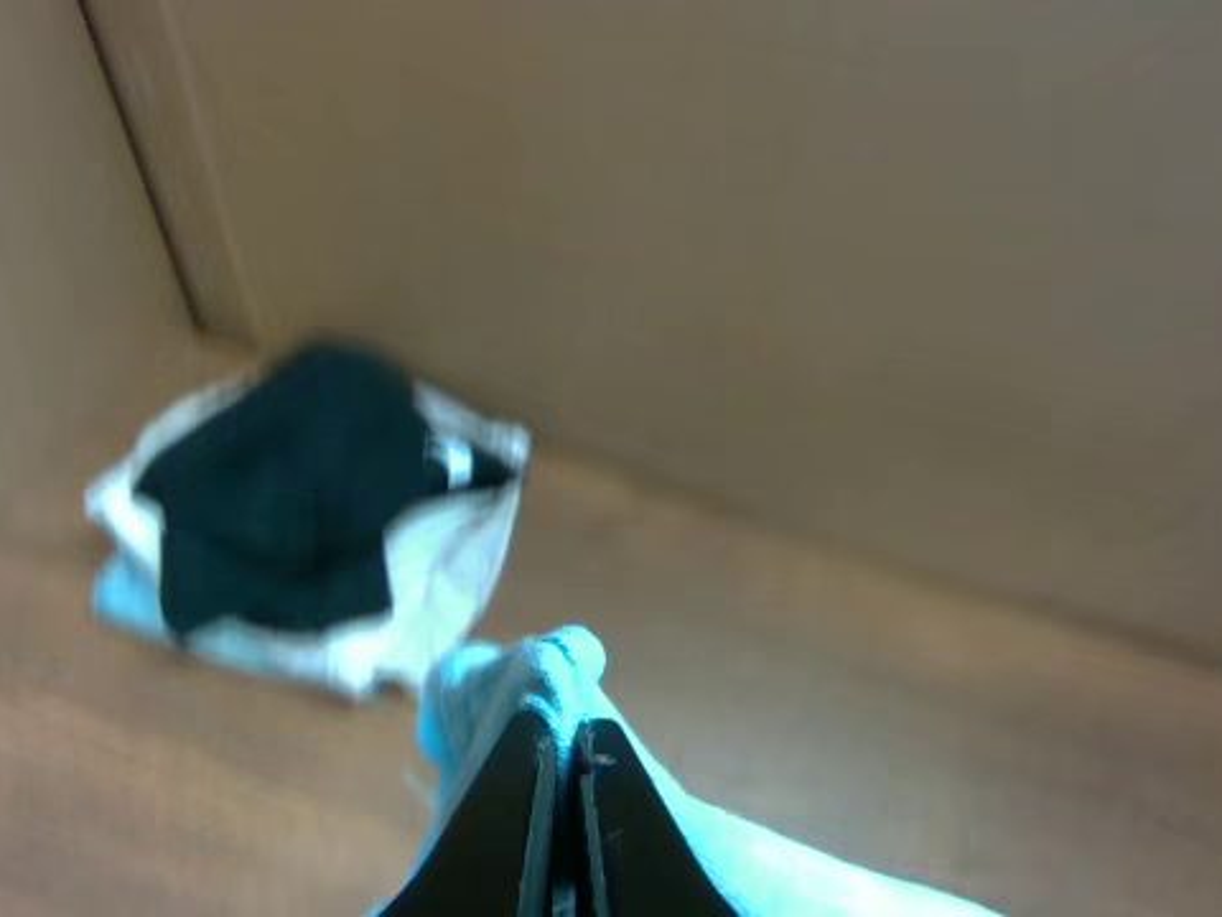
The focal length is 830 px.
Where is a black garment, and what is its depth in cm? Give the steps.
Position in the image: (288, 480)
Opposite edges: (163, 532), (427, 455)
Size in the image = sqrt((427 - 163)^2 + (532 - 455)^2) = 275 px
Actual size ≈ 18.8 cm
Distance from the camera = focal length * actual size / size in the image = 830 * 18.8 / 275 = 56.7 cm
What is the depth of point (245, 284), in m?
0.76
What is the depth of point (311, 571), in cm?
57.0
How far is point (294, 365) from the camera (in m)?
0.68
